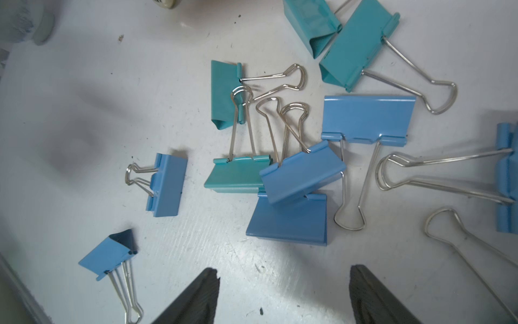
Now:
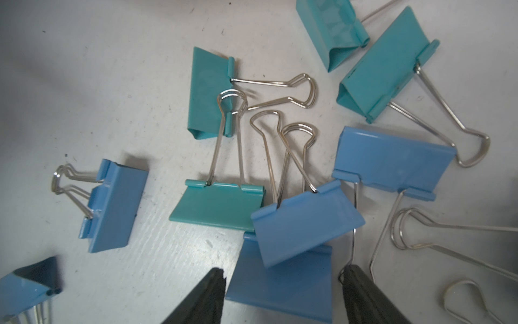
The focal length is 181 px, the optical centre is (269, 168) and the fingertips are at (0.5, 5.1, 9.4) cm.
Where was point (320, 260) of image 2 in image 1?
[317, 204]
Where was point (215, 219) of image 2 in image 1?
[236, 182]
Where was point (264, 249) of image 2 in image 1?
[269, 194]
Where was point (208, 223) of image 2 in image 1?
[232, 184]
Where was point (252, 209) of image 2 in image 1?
[260, 169]
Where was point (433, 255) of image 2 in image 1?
[412, 190]
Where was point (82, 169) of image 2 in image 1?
[143, 165]
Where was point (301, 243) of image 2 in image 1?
[297, 188]
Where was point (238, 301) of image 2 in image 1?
[257, 235]
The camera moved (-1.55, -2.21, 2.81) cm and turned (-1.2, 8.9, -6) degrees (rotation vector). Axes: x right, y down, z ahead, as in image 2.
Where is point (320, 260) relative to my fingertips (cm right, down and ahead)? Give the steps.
Same point in image 1: (317, 204)
Lens distortion: small
With the camera's turn undone = (317, 204) rotated by (1.2, -8.9, 6) degrees = (284, 202)
Parallax in y = 202 - 260 = -58 px
Pixels from centre = 202 - 168 = 34 px
Depth = (focal length × move down - pixels from centre × move ahead) / parallax = (181 × (-2.21) - 34 × 2.81) / (-58) = (-400.01 - 95.54) / (-58) = -495.55 / (-58) = 8.5 cm
Right of the camera ≈ 2.4 cm
Down from the camera ≈ 4.1 cm
Offset = (right, down, depth) - fingertips = (2.4, 4.1, 8.5) - (0.5, 5.1, 9.4) = (1.9, -1.0, -0.9) cm
Between the fingers? maybe
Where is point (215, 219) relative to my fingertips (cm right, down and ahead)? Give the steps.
Same point in image 1: (236, 182)
Lens distortion: small
With the camera's turn undone = (236, 182) rotated by (1.2, -8.9, 6) degrees = (205, 174)
Parallax in y = 174 - 219 = -45 px
Pixels from centre = 174 - 168 = 6 px
Depth = (focal length × move down - pixels from centre × move ahead) / parallax = (181 × (-2.21) - 6 × 2.81) / (-45) = (-400.01 - 16.86) / (-45) = -416.87 / (-45) = 9.3 cm
Right of the camera = (x - centre x) × depth / focal length = (215 - 269) × 9.3 / 181 = -2.8 cm
Down from the camera = (y - centre y) × depth / focal length = (219 - 168) × 9.3 / 181 = 2.6 cm
Offset = (right, down, depth) - fingertips = (-2.8, 2.6, 9.3) - (0.5, 5.1, 9.4) = (-3.3, -2.5, -0.1) cm
Between the fingers? no
